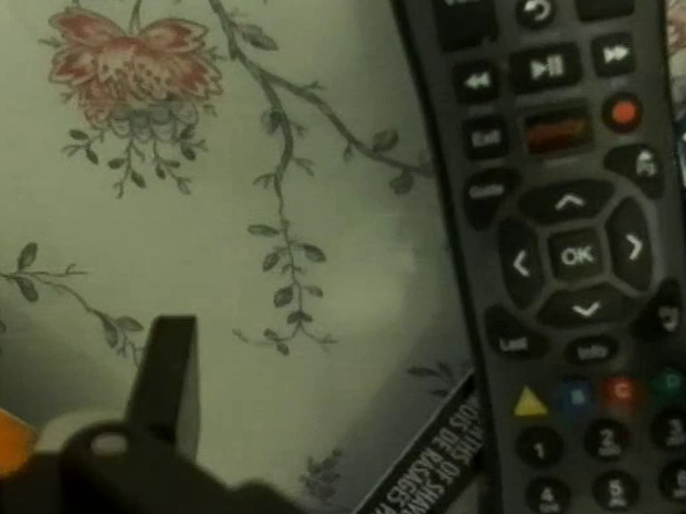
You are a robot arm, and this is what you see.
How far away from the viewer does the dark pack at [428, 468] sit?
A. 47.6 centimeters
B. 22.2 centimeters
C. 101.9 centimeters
B
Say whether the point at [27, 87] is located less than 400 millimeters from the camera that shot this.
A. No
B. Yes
B
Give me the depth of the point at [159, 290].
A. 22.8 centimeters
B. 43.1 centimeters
A
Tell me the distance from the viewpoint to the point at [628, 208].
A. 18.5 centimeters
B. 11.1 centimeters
A
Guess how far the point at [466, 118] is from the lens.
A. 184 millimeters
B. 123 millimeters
A
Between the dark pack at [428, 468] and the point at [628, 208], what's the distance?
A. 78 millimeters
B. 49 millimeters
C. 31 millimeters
A
